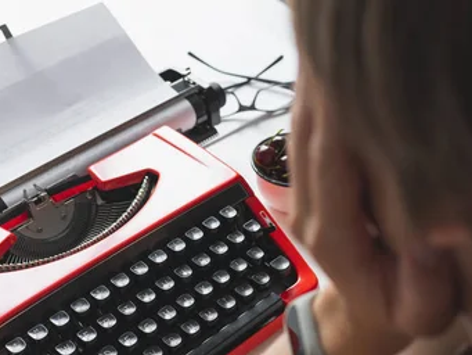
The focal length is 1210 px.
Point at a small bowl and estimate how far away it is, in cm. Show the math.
Position in the image: (271, 185)
Opposite edges: (256, 146), (283, 214)
Span in the image = sqrt((283 - 256)**2 + (214 - 146)**2) = 73 px
Physical span ~ 6.2 cm
Depth = focal length * physical span / span in the image = 1210 * 6.2 / 73 = 102.8 cm
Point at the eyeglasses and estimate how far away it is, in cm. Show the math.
Position in the image: (263, 96)
Opposite edges: (187, 53), (292, 100)
Span in the image = sqrt((292 - 187)**2 + (100 - 53)**2) = 115 px
Physical span ~ 11.7 cm
Depth = focal length * physical span / span in the image = 1210 * 11.7 / 115 = 123.1 cm
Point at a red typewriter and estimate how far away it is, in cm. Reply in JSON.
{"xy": [89, 289], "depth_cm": 94.1}
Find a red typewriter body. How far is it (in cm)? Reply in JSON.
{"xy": [6, 302], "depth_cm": 90.7}
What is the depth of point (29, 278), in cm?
92.8
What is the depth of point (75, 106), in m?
1.040
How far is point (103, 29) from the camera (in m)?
1.056
